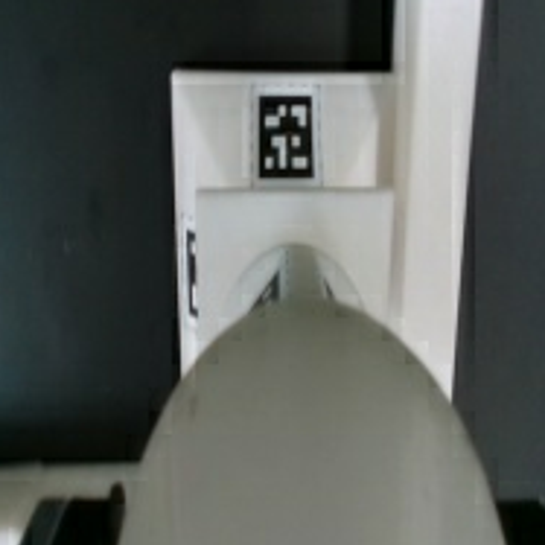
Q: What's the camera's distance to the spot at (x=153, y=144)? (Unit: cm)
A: About 18.6 centimeters from the camera.
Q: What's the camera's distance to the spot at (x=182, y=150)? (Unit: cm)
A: About 17.7 centimeters from the camera.
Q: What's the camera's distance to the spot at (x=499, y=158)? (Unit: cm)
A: About 19.3 centimeters from the camera.
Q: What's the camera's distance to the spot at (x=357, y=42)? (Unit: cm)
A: About 18.3 centimeters from the camera.
